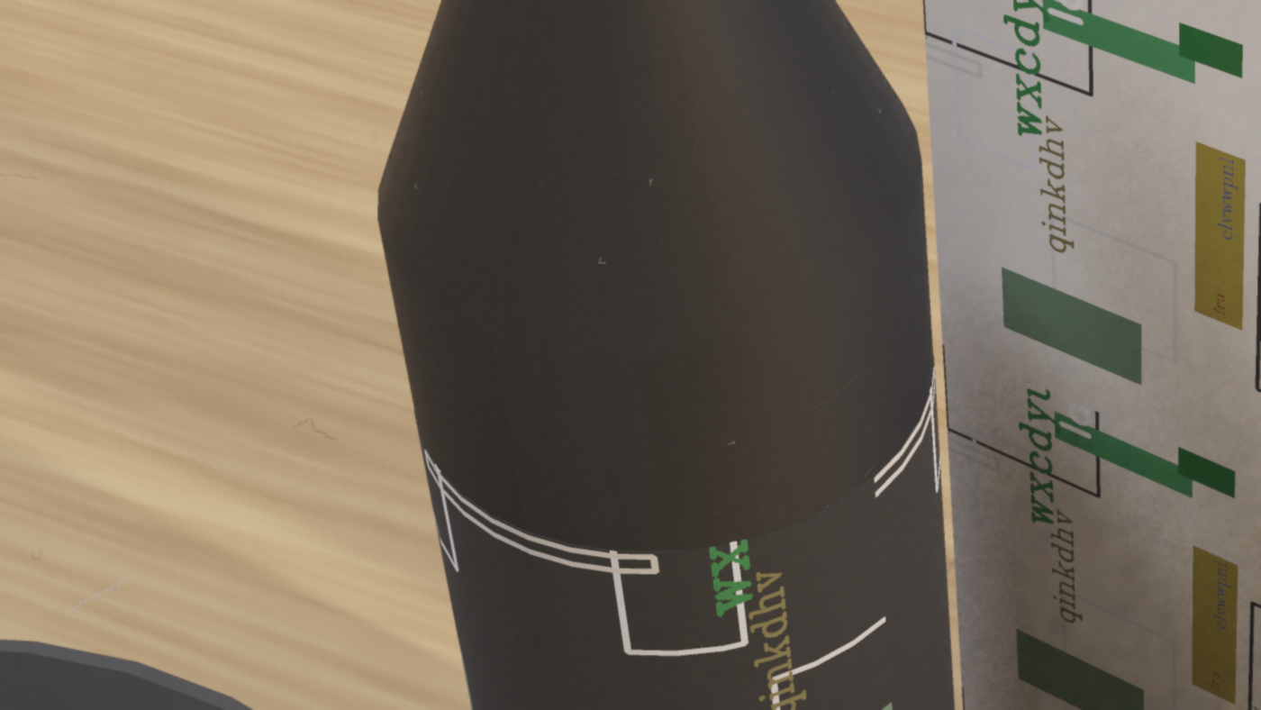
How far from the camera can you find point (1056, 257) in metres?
0.508

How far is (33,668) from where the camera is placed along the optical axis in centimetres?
61.1

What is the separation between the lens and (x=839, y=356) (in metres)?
0.451

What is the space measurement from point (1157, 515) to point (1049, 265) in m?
0.046

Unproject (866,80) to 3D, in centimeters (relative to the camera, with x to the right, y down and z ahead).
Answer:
(3.2, -3.7, 45.3)

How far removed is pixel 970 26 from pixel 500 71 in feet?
0.289

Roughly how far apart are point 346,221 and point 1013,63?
0.309 m

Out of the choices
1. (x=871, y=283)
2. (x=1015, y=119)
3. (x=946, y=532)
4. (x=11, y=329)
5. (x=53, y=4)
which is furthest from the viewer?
(x=53, y=4)

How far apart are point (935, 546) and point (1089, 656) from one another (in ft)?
0.234

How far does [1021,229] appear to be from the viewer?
50.9 cm

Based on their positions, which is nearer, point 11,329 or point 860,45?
point 860,45

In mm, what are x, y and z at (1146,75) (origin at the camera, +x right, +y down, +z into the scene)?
(72, -39, 473)

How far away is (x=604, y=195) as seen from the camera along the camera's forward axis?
0.433 metres

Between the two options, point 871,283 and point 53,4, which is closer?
point 871,283

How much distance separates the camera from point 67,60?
0.835 meters

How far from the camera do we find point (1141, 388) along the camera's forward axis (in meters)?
0.512

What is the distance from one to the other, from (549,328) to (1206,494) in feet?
0.416

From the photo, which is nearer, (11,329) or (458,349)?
(458,349)

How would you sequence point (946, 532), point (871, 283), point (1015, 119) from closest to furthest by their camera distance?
point (871, 283) → point (1015, 119) → point (946, 532)

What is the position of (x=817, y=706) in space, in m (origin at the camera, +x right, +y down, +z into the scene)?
(0.027, 0.051, 0.488)

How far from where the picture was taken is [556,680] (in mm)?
487

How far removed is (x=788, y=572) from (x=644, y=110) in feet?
0.249

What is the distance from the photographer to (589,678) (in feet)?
1.583
